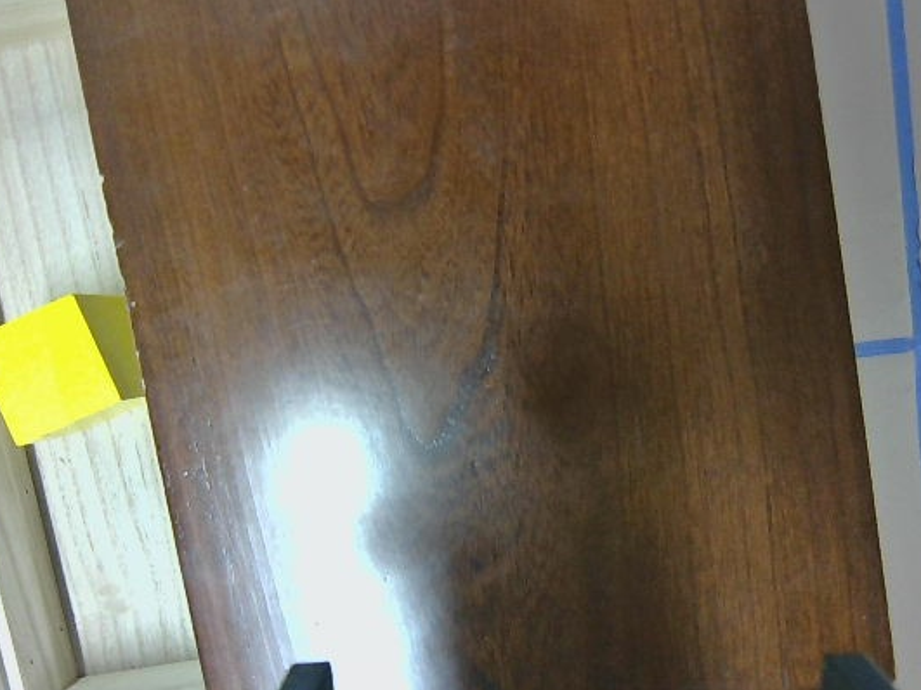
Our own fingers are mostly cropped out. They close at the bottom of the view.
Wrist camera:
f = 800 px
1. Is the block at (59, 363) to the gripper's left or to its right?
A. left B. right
A.
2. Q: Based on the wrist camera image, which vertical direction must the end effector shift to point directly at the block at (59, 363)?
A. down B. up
B.
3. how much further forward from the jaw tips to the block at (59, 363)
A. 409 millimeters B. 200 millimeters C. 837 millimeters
B.
